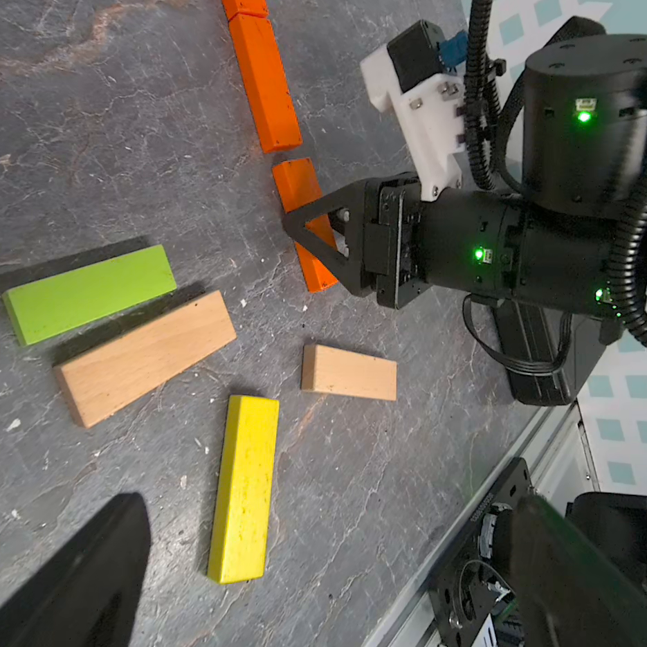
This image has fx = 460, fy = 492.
Does the yellow block at x=253, y=414 measure wider than 2 in across?
Options: Yes | No
Answer: No
Would a 2 in slot accommodate the green block at x=55, y=304 widthwise?
Options: No | Yes
Answer: Yes
Which is further off, the green block at x=55, y=304 or the yellow block at x=253, y=414?
Options: the yellow block | the green block
Answer: the yellow block
